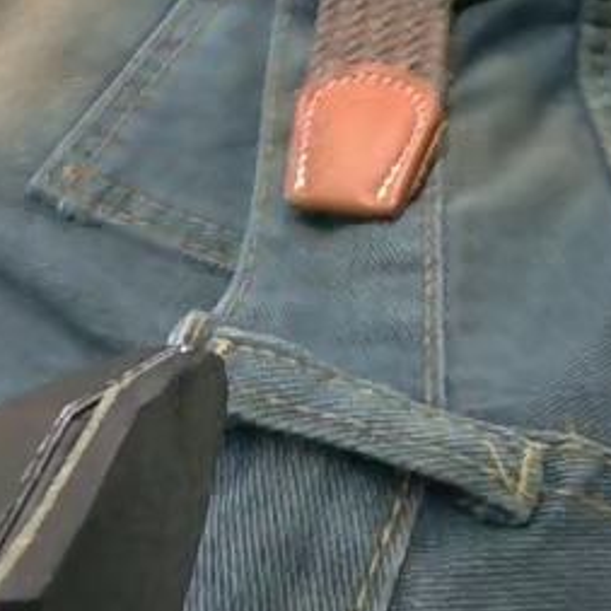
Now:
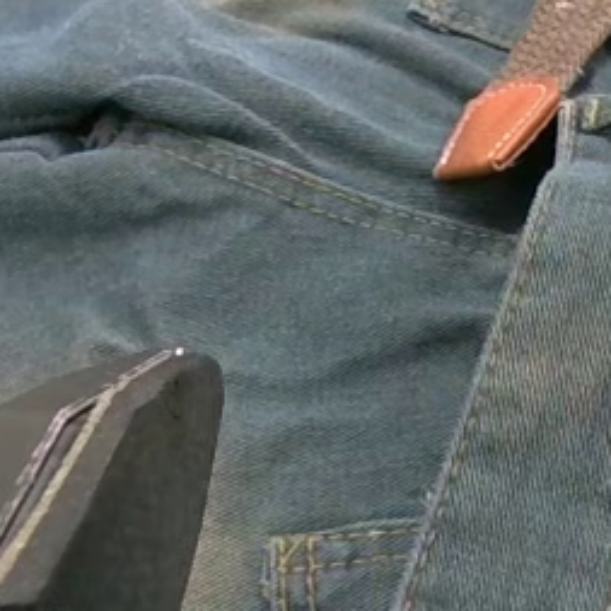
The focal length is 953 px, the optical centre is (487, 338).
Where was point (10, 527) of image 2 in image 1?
on the gripper
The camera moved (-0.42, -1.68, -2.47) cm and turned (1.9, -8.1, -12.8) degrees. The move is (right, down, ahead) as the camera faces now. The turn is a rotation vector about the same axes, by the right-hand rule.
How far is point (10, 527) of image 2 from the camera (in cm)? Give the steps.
In image 1: it moves with the camera, so can't triangulate
Depth ≈ 6.4 cm
